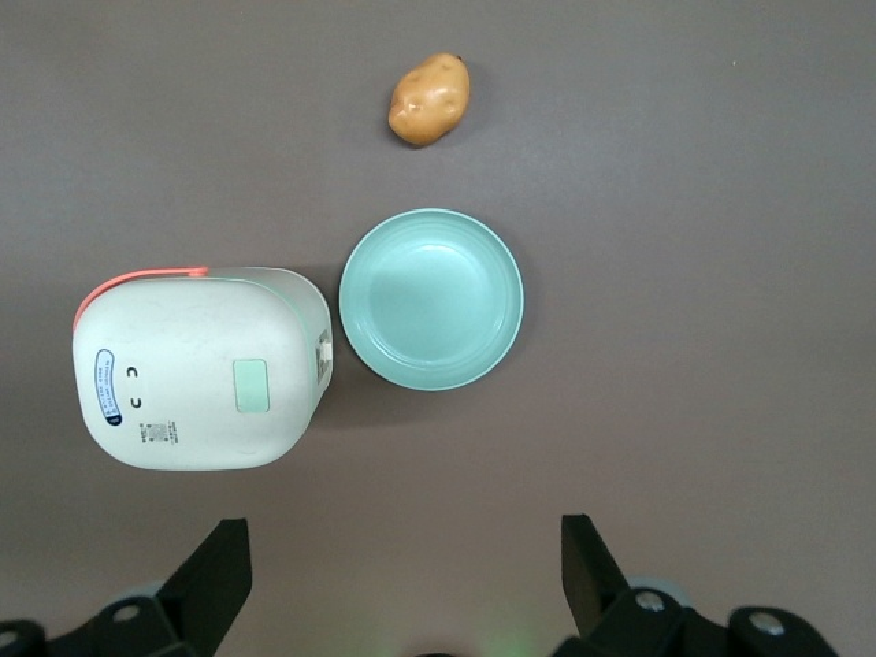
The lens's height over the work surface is 58.6 centimetres.
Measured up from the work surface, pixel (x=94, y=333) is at 18.2 centimetres.
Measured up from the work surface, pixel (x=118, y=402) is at 18.5 centimetres.
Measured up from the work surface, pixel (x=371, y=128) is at 0.0 centimetres.
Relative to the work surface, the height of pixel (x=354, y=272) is 1.6 centimetres.
